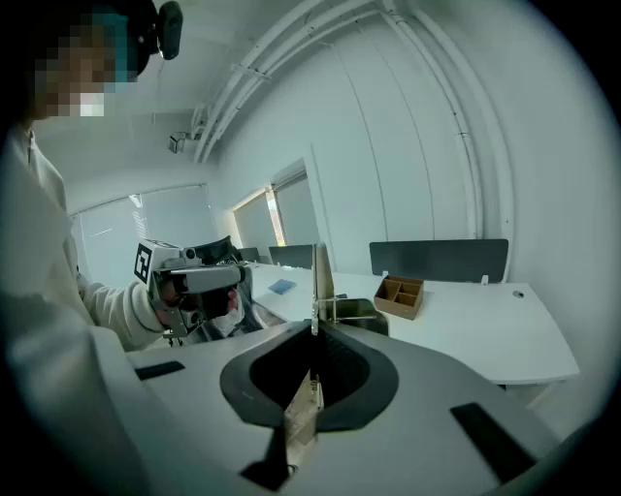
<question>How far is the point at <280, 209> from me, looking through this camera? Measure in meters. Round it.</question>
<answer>1.83 m</answer>
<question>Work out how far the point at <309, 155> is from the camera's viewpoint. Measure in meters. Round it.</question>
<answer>1.12 m</answer>
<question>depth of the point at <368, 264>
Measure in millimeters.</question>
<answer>1091 mm</answer>
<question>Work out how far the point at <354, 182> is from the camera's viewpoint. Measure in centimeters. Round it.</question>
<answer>98 cm</answer>
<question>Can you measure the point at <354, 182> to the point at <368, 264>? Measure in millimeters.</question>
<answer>628 mm</answer>
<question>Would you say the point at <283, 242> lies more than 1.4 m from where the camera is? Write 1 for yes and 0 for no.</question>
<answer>1</answer>
